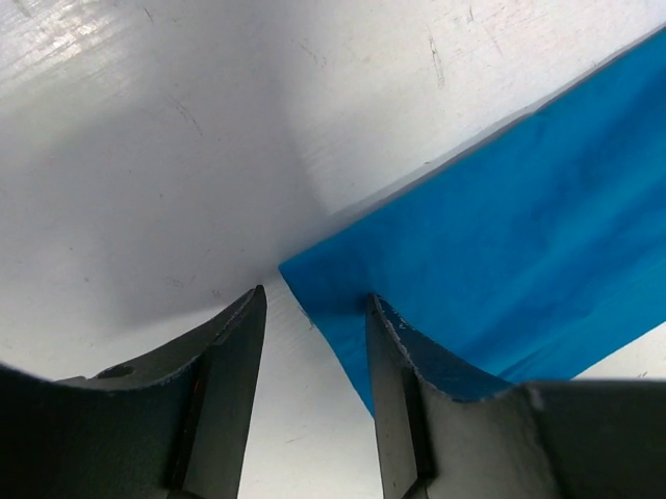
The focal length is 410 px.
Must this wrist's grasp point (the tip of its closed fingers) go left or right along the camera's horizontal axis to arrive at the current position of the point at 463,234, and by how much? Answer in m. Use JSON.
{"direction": "right", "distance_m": 0.060}

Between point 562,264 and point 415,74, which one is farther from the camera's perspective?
point 562,264

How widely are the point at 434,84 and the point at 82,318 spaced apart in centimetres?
14.3

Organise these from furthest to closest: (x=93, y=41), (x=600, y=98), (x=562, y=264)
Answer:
(x=562, y=264)
(x=600, y=98)
(x=93, y=41)

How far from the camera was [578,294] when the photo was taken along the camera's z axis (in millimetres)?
203

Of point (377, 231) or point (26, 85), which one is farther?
point (377, 231)

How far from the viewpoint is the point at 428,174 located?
15.3 centimetres

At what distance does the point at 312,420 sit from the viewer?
0.667 feet

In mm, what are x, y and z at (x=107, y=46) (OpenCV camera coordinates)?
(-57, -53, 103)

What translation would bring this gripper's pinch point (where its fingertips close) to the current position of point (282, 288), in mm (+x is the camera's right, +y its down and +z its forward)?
(-13, -4, 8)

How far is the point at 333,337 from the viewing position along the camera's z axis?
0.176 metres

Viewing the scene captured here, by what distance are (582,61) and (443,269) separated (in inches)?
3.71

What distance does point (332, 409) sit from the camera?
204mm

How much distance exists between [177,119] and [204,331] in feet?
0.200

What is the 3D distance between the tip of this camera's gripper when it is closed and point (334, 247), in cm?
2.1

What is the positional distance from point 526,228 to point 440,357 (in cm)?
11.0

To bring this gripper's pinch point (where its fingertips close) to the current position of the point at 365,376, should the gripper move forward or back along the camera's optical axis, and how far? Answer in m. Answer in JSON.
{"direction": "forward", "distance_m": 0.046}

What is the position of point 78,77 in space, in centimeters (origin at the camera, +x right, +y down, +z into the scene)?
(-6.5, -4.5, 10.4)

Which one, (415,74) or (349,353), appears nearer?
(415,74)

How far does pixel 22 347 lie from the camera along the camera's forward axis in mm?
135

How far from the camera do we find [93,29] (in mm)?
100

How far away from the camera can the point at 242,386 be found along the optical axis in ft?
0.364

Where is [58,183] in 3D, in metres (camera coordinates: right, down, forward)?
(-0.077, -0.020, 0.114)

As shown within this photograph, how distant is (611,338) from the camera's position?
24.7 cm

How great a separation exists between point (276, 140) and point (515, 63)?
8.9 centimetres

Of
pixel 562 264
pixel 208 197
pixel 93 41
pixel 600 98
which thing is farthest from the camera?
pixel 562 264

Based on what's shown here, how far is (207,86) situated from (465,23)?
84 millimetres
